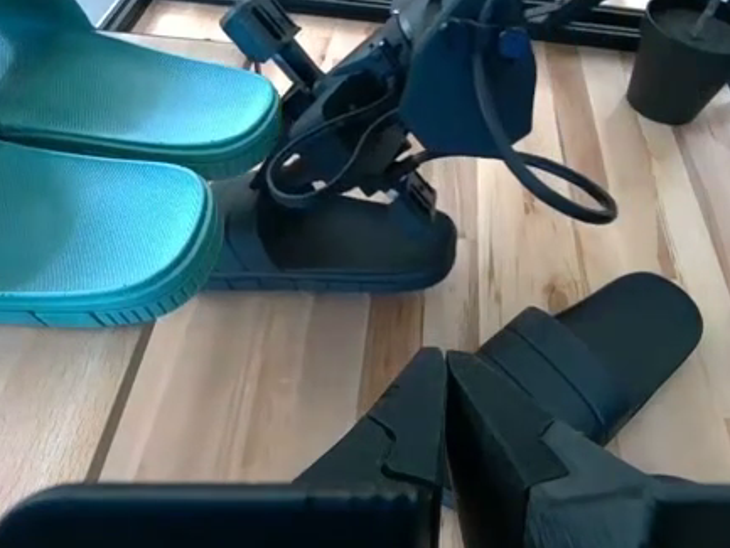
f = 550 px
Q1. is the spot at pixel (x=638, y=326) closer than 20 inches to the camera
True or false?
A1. True.

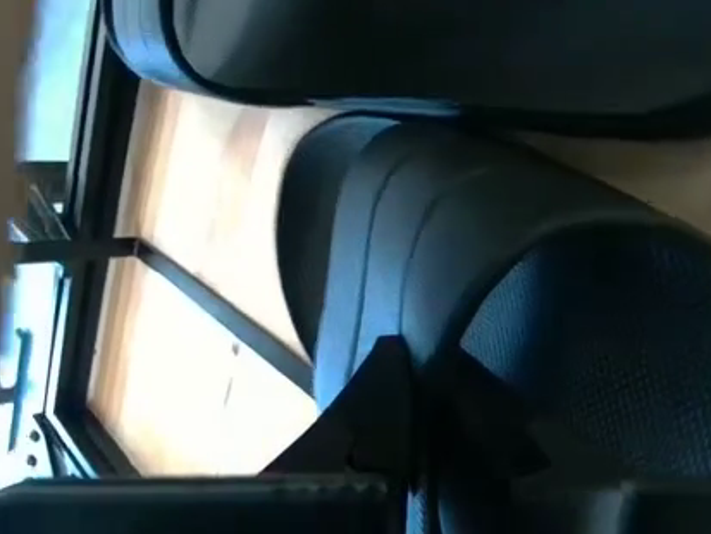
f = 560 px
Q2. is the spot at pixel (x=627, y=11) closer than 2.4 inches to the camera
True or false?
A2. False.

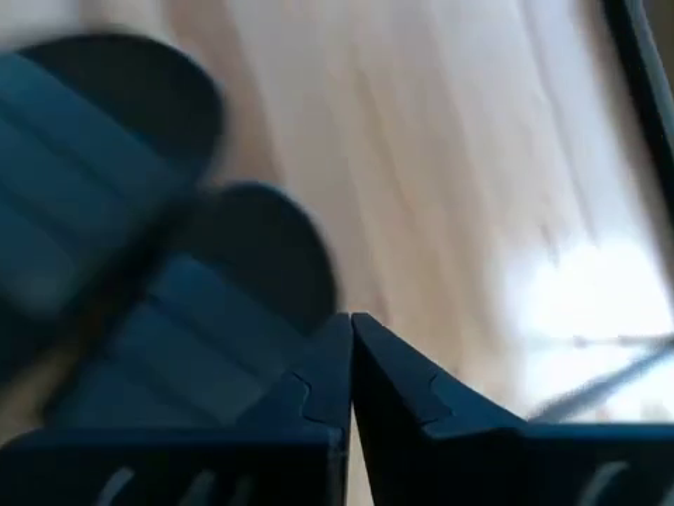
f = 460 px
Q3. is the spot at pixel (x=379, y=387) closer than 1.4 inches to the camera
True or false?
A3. False.

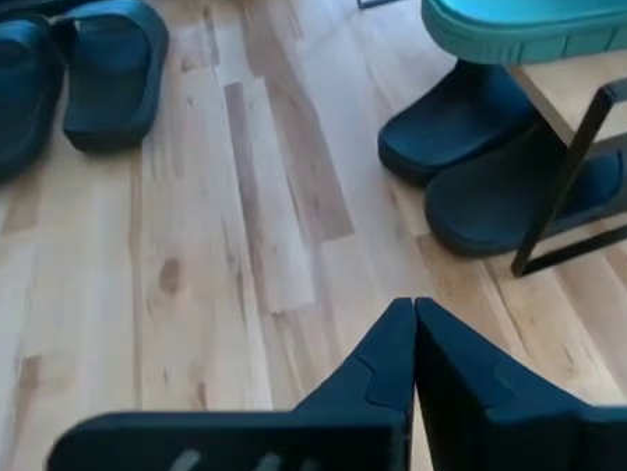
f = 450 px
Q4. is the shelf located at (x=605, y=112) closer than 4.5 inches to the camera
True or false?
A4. False.

